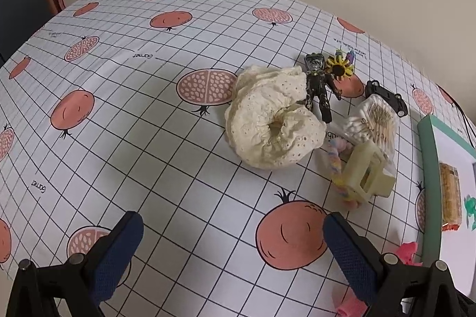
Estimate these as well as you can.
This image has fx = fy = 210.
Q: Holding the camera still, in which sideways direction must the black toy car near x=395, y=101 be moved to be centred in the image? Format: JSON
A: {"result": "left"}
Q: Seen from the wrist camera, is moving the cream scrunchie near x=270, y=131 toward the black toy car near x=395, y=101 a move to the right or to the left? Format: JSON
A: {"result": "right"}
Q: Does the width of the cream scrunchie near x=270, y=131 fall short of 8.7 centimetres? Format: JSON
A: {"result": true}
